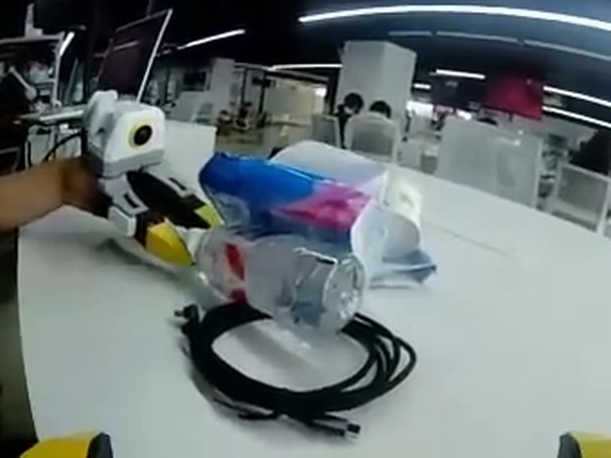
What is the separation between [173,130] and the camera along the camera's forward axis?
1813mm

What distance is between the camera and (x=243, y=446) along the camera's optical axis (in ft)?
0.532

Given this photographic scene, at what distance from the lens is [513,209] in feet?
2.900

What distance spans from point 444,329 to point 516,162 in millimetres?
1461

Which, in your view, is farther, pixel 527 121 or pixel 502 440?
pixel 527 121

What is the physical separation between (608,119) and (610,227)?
2953 mm

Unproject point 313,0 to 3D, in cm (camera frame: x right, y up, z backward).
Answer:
(5.9, 271.4, -394.0)

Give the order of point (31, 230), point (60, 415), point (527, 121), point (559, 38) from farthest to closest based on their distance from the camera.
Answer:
point (559, 38), point (527, 121), point (31, 230), point (60, 415)

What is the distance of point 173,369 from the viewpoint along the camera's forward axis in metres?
0.211

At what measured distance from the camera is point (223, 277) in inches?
10.84

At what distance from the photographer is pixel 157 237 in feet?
1.032

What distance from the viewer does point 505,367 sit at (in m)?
0.242

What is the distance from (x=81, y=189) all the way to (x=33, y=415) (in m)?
0.292

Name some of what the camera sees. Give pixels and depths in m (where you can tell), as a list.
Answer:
- bag (295, 193): 0.258 m
- white table (527, 372): 0.236 m
- cable coil (302, 363)
- bottle (290, 279): 0.239 m

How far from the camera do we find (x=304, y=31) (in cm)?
459.9

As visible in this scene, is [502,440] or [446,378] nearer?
[502,440]

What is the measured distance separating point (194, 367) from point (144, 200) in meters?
0.215

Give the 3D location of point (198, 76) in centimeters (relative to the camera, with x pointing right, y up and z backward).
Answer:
(-141.4, 203.9, -463.4)
